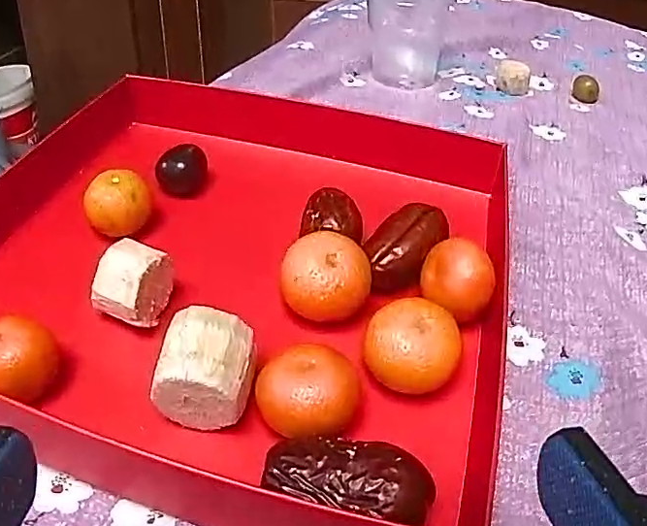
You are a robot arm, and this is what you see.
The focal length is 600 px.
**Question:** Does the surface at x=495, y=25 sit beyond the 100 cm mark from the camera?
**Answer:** No.

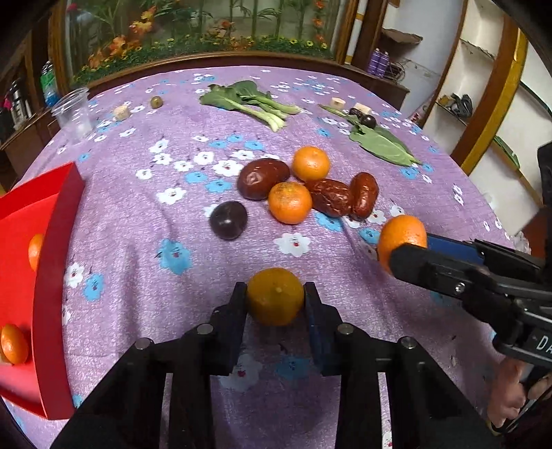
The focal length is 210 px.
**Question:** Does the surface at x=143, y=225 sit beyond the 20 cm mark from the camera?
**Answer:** No.

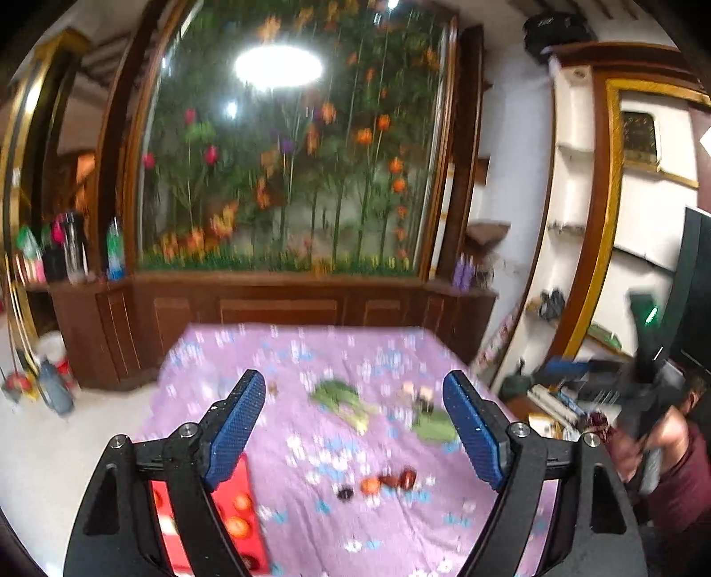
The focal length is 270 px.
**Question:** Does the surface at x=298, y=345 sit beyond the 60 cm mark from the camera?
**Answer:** Yes.

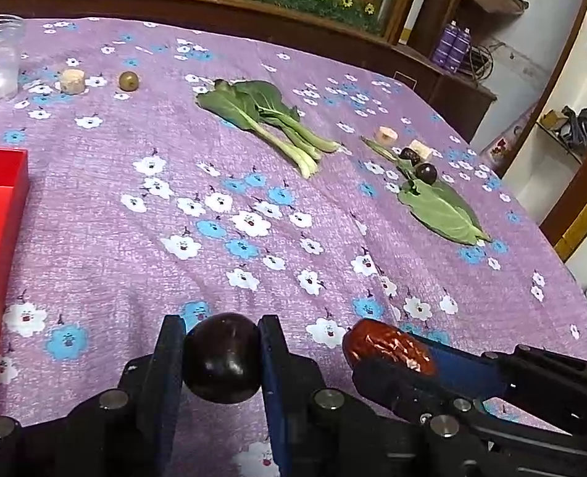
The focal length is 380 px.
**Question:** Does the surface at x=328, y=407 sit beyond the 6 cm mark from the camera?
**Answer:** Yes.

